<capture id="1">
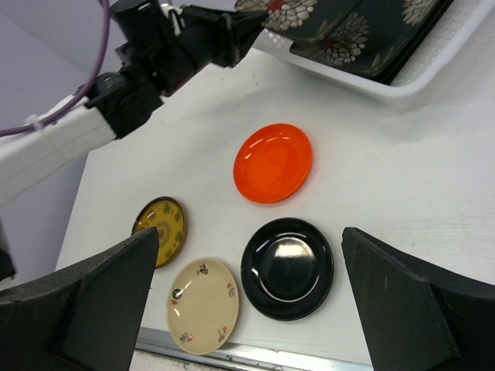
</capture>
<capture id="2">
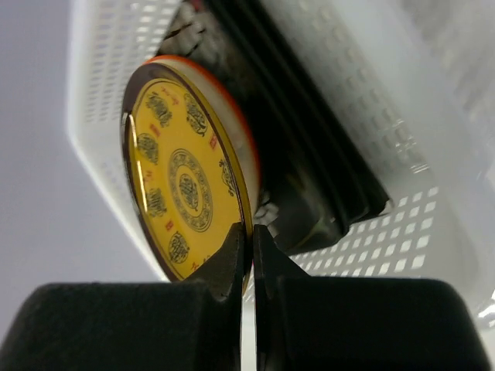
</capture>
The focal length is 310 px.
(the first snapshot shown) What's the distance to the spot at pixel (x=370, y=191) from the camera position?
0.440 m

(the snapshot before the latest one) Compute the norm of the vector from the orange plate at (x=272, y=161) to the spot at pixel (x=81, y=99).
0.302 m

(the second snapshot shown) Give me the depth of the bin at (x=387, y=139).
0.212 m

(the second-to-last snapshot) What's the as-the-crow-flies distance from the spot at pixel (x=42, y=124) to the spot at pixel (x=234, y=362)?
0.411 m

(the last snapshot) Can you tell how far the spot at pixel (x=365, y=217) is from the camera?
0.211 m

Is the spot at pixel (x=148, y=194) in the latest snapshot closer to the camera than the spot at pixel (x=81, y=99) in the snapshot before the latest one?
yes

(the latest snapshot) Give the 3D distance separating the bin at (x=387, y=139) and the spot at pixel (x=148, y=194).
0.182 m

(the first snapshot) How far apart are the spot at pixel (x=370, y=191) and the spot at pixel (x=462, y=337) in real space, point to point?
0.399 m

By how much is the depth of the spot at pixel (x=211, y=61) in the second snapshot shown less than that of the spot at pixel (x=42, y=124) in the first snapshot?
0.133 m

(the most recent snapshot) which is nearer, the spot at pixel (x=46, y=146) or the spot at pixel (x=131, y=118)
the spot at pixel (x=131, y=118)

